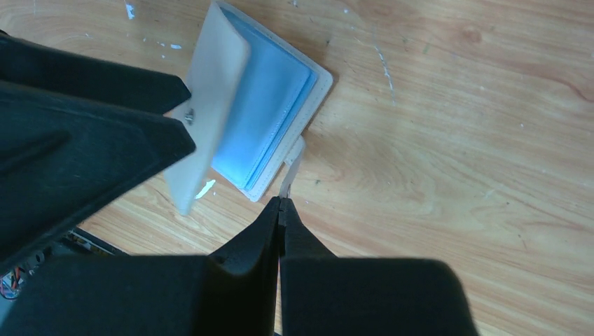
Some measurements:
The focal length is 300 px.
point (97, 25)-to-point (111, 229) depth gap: 8cm
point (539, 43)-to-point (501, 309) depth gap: 5cm
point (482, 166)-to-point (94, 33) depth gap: 6cm
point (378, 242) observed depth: 20cm
